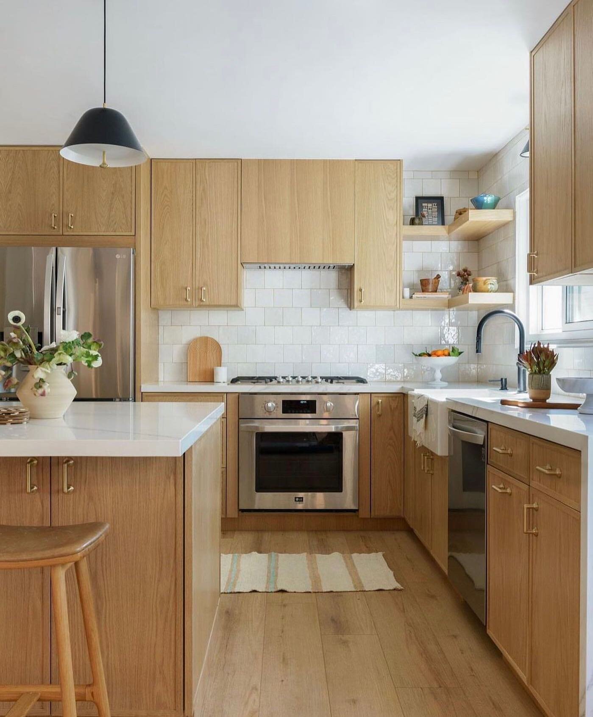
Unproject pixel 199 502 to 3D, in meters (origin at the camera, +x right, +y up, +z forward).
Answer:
(-0.33, -0.48, 1.89)

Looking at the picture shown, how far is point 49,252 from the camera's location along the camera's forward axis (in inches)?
144

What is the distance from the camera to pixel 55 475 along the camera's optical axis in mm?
1662

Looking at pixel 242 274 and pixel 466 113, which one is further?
pixel 242 274

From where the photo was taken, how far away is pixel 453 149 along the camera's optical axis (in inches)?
150

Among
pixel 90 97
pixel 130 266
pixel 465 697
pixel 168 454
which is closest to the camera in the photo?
pixel 168 454

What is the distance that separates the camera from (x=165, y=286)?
3.96 metres

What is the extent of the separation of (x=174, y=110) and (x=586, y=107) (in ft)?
7.24

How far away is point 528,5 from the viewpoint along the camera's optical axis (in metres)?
2.23

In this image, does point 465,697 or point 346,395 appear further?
point 346,395

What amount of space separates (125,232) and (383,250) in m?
1.78

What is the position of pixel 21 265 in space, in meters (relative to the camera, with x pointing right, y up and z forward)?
(-1.80, 0.61, 3.67)

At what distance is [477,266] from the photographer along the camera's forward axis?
429cm

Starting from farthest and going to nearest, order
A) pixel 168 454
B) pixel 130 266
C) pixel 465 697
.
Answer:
pixel 130 266, pixel 465 697, pixel 168 454

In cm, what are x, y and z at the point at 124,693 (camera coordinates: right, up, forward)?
(-51, -100, 167)

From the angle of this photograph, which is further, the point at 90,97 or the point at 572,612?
the point at 90,97

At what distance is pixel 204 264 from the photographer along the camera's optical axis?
13.0 feet

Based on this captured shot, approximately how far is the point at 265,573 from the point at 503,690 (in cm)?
138

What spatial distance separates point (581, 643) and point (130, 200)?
346 cm

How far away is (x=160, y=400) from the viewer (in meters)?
3.77

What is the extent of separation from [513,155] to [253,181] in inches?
68.4

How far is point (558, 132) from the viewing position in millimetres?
2195

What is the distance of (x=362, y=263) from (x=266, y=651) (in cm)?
259
